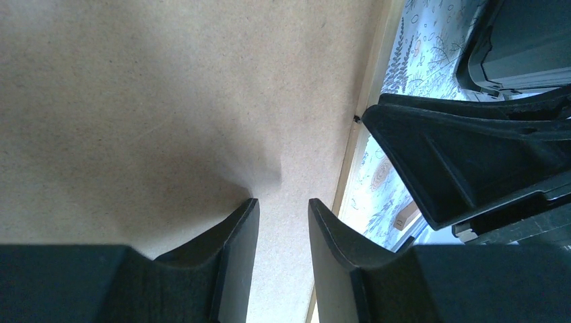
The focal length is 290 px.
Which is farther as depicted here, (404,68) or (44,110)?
(404,68)

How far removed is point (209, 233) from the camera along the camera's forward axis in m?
0.093

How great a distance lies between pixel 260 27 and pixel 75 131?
0.079 metres

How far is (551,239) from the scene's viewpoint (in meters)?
0.147

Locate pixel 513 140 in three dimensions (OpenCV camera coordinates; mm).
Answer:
(111, -12, 140)

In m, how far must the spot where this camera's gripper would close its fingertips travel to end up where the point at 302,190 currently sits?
0.047

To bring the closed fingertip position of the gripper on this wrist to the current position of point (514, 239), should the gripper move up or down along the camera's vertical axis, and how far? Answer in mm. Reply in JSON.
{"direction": "down", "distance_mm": 22}

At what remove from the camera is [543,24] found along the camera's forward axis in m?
0.239

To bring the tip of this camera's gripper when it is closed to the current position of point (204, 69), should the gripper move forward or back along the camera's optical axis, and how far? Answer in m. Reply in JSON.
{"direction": "back", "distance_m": 0.037}

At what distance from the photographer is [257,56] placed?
12.7cm

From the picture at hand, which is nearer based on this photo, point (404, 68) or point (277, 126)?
point (277, 126)

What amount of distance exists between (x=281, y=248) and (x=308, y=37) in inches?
5.35

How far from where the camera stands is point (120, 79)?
0.307 feet

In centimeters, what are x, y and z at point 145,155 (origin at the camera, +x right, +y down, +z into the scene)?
(-5.5, -0.4, 11.1)

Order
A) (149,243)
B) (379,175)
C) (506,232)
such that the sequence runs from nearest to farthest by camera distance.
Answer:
(149,243) < (506,232) < (379,175)

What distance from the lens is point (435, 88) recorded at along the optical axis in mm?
298

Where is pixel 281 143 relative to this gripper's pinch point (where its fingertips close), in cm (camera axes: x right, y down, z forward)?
(-0.1, -3.0, 1.4)

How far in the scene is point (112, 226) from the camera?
0.370 feet

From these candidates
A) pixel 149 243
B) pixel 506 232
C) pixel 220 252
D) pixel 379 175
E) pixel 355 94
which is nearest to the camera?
pixel 220 252

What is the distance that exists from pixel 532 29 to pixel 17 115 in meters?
0.347

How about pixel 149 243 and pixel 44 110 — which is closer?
pixel 44 110

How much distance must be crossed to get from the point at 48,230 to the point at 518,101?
0.807ft

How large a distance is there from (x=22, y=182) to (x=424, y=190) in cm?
18.4

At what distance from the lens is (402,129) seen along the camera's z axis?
0.564 feet

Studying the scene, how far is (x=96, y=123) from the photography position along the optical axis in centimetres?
9.5

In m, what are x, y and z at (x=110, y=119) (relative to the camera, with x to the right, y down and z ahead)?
(-0.060, -0.015, 0.097)

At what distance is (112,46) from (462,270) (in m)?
0.104
